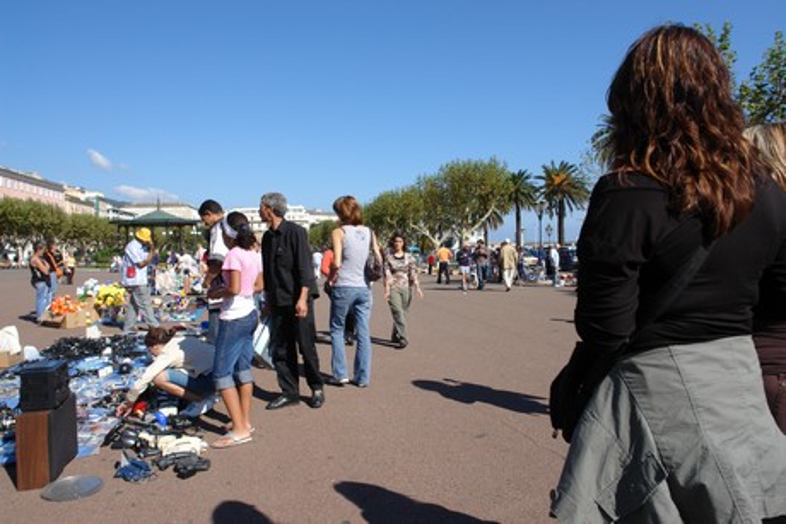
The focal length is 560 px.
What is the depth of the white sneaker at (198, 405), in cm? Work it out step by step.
Edge pixels: (178, 414), (218, 400)
Physical size across the view ≈ 38.9 cm
Size in the image = sqrt((218 - 178)^2 + (414 - 400)^2) = 42 px
Distance = focal length * physical size / size in the image = 560 * 38.9 / 42 = 518.7 cm
